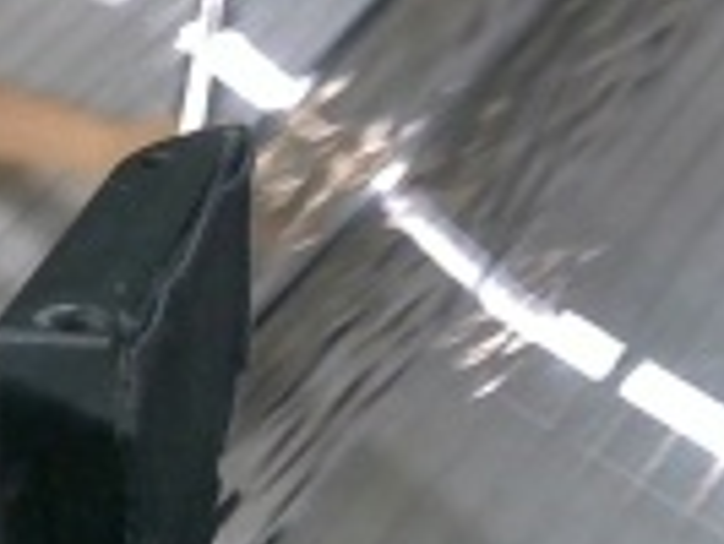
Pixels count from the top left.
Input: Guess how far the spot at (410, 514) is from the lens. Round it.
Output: 23 cm
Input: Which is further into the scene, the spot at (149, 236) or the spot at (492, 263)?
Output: the spot at (492, 263)
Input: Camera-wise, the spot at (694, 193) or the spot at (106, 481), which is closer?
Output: the spot at (106, 481)
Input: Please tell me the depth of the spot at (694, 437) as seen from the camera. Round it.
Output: 23 cm
